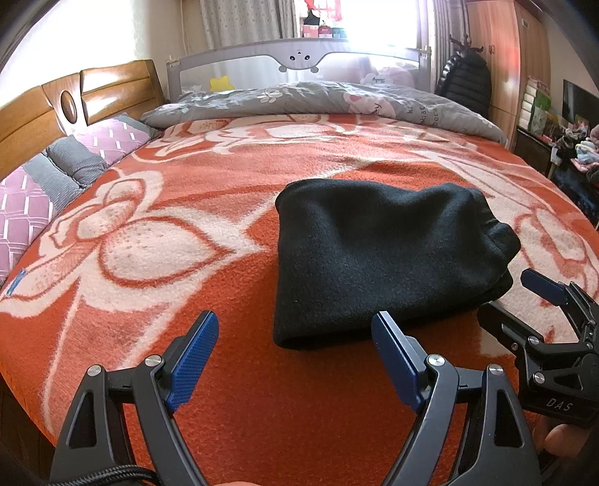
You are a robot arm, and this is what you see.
farther target (the point at (362, 82), the point at (293, 255)) = the point at (362, 82)
nearest to cam (the point at (166, 327)|the point at (441, 347)) = the point at (441, 347)
distance the point at (458, 329) to the point at (293, 412) = 15.1 cm
